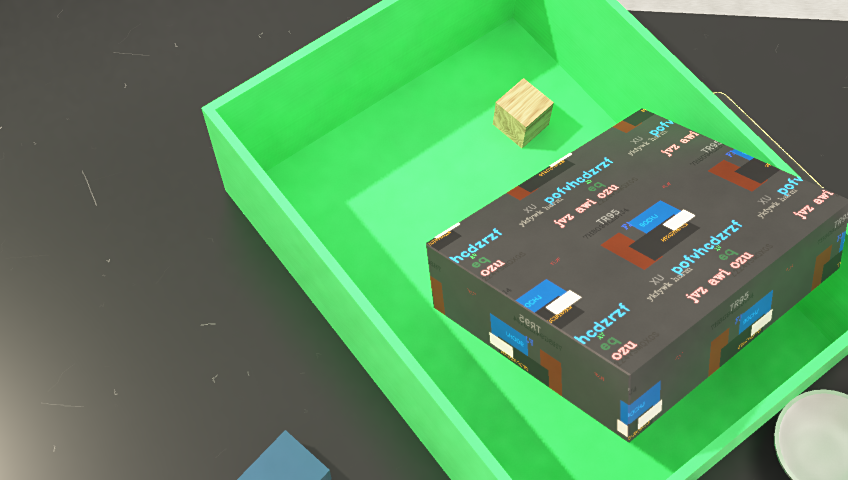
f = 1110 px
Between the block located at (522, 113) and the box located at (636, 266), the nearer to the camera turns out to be the box.
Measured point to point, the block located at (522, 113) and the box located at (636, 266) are 9.2 inches apart.
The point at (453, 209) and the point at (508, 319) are 8.1 inches apart.
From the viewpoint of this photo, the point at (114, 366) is 32.4 inches away.
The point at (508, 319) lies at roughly 27.3 inches from the camera.
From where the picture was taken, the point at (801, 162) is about 35.9 inches away.
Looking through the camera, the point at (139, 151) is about 35.6 inches away.
